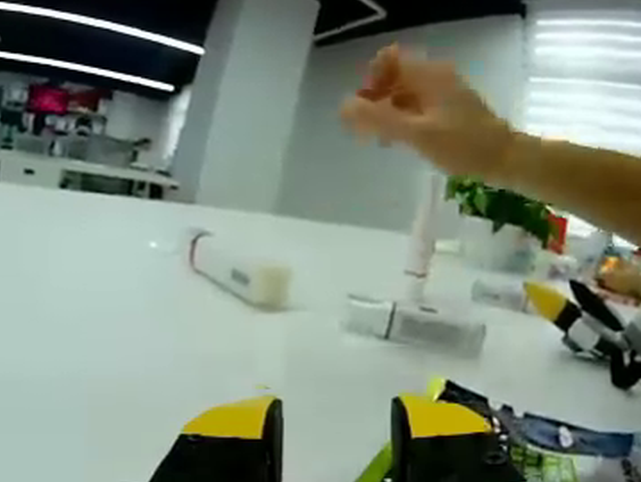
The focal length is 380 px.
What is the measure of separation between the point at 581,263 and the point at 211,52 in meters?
2.81

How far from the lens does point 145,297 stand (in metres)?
0.29

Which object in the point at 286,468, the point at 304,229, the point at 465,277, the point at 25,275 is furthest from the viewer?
the point at 304,229

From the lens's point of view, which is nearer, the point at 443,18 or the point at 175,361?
the point at 175,361

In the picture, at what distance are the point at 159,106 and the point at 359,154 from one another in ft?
11.36

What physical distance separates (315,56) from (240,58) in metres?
1.63

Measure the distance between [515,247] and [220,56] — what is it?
2434 mm

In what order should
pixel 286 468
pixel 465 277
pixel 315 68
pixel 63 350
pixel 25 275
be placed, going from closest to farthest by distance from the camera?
pixel 286 468 → pixel 63 350 → pixel 25 275 → pixel 465 277 → pixel 315 68

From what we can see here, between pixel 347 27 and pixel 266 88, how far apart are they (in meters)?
1.26

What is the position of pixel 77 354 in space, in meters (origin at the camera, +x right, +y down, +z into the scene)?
(-0.139, 0.067, 0.179)

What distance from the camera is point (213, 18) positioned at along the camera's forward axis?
270.1 centimetres

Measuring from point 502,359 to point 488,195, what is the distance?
0.74 metres

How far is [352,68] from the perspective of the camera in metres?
3.39

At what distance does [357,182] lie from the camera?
3225 millimetres

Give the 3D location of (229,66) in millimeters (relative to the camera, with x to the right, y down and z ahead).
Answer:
(-654, -1227, 2434)

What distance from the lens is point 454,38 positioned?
2.61m

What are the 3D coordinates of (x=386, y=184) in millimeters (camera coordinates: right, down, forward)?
(533, -451, 3004)

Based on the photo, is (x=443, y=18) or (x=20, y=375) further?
(x=443, y=18)

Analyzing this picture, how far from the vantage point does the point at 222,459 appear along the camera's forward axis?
0.08 meters

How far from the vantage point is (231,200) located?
268.6 centimetres

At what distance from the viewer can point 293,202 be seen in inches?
150.82

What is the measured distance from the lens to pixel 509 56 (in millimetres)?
2267
